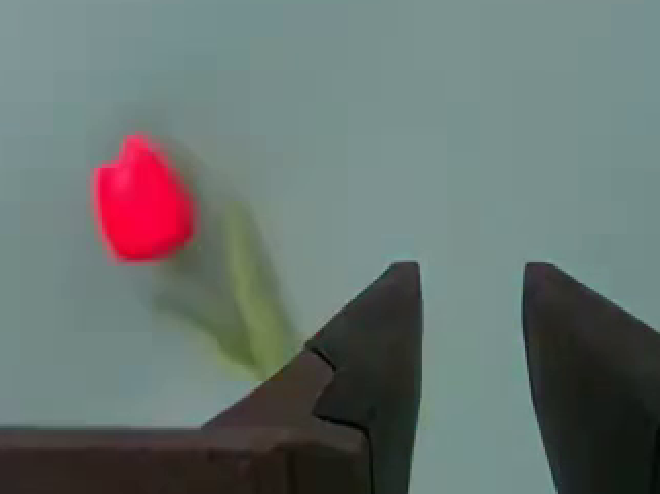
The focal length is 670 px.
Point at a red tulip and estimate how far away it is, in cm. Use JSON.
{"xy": [148, 210], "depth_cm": 25.3}
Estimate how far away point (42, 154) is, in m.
0.27
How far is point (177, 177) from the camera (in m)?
0.26
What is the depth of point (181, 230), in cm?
25.8
